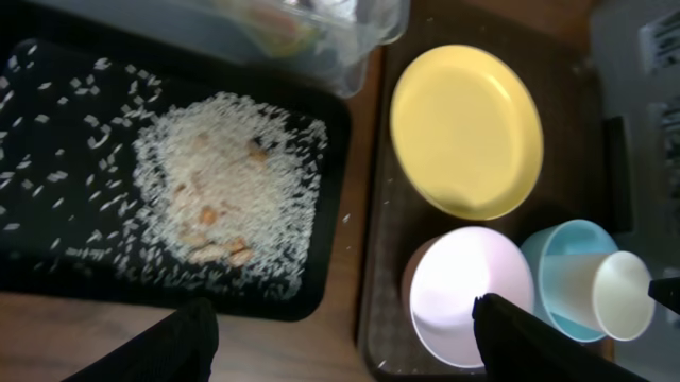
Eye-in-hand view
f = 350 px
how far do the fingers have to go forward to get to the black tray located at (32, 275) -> 11.7 cm
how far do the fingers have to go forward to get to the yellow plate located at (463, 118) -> 30.1 cm
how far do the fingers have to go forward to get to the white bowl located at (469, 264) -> 20.5 cm
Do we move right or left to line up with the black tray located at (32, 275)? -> Left
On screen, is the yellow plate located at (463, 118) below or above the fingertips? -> Above
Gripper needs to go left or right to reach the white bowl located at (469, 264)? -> Right
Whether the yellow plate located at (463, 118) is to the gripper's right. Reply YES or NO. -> YES
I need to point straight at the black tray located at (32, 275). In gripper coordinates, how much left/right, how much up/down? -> 21.7 cm left; 8.6 cm down
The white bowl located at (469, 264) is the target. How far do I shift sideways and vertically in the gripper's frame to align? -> 12.6 cm right; 14.4 cm down
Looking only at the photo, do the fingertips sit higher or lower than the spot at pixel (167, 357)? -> Higher
